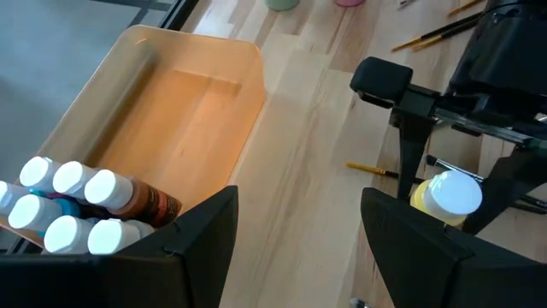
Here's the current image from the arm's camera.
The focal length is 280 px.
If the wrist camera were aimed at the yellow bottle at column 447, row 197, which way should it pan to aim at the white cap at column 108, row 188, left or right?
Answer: Left.
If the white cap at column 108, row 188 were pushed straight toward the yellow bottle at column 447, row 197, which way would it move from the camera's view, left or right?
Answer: Right.
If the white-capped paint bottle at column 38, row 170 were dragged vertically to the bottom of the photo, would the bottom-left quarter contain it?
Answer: Yes.
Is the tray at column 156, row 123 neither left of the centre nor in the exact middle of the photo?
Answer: No.
